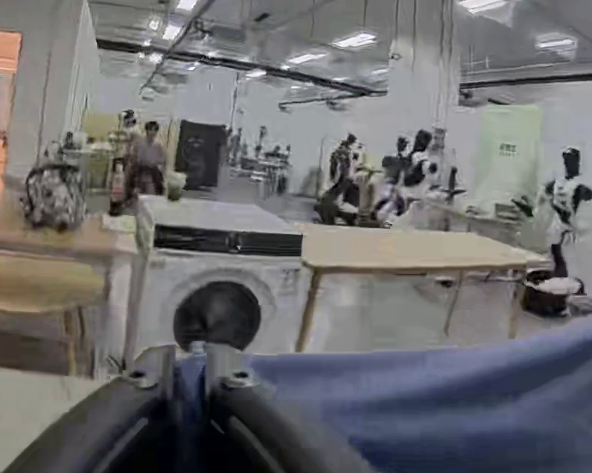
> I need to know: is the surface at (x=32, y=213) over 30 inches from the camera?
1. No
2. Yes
2
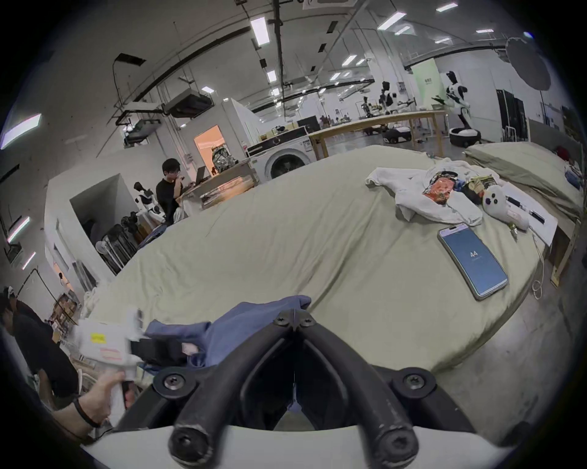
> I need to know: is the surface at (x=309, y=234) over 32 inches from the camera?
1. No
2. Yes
1
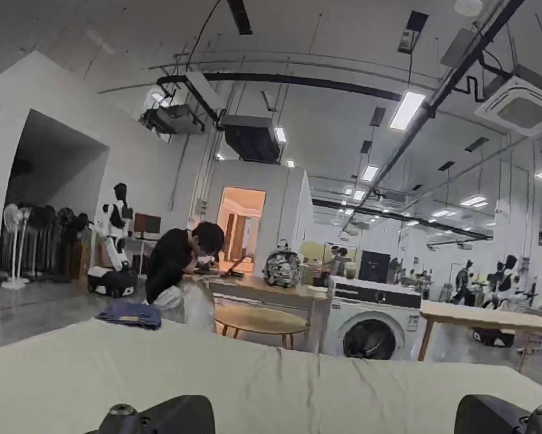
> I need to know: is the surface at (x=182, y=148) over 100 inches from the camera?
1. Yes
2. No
1
